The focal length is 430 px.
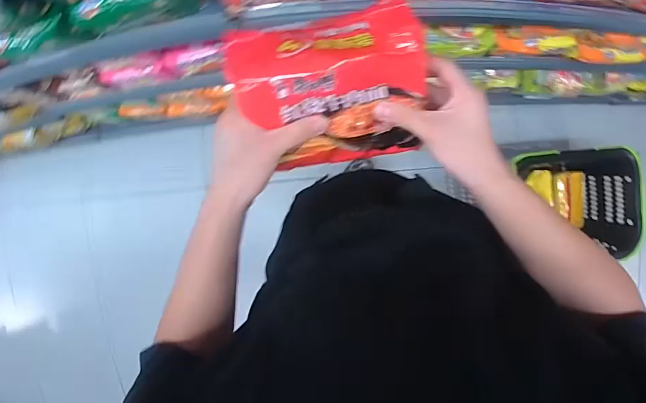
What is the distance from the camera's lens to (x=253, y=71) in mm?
410

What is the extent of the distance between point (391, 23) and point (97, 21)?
0.490 meters

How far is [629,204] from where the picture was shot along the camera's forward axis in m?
1.151

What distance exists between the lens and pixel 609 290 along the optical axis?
364mm

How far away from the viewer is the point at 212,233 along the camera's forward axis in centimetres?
43.1

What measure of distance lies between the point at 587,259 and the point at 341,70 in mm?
318

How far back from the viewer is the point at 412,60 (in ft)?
1.296

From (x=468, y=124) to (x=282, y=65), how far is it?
0.196m

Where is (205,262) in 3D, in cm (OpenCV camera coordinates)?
(-12.3, 6.3, 43.1)

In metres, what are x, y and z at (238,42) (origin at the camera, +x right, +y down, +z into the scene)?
(-0.097, -0.171, 0.437)

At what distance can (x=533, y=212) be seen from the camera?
391 millimetres

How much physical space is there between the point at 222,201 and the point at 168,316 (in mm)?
145

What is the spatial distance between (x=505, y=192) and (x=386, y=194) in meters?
0.160

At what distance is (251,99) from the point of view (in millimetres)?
420

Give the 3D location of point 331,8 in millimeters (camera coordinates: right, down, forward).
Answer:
(5, -302, 621)

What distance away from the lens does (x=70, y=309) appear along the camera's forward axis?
68.58 inches

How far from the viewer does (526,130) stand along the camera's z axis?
1528 mm
